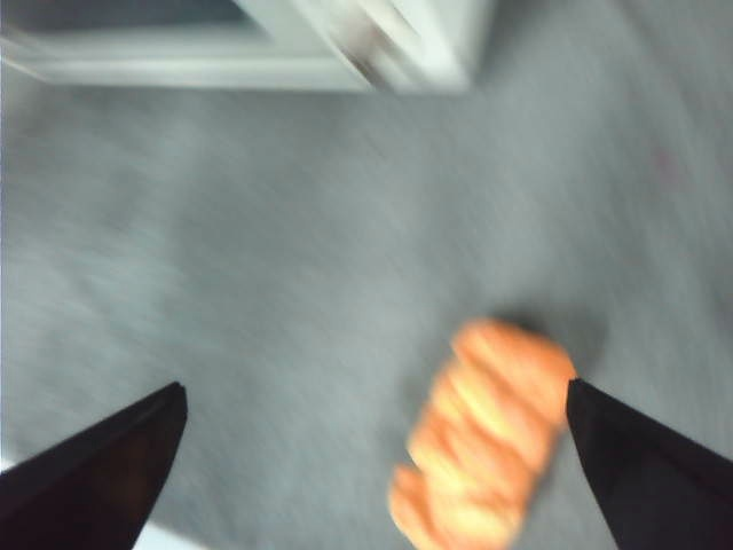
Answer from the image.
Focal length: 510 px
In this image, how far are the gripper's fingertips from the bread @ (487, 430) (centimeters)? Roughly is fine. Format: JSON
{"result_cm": 12}
